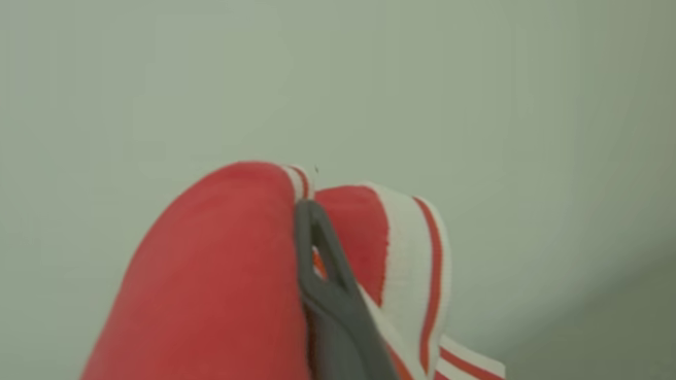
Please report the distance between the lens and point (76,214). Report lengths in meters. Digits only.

0.398

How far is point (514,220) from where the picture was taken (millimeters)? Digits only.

664

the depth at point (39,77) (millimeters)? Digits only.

355

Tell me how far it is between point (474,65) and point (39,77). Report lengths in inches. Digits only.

16.0

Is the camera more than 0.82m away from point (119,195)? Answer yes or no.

No.

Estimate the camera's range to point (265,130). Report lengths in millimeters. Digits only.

457

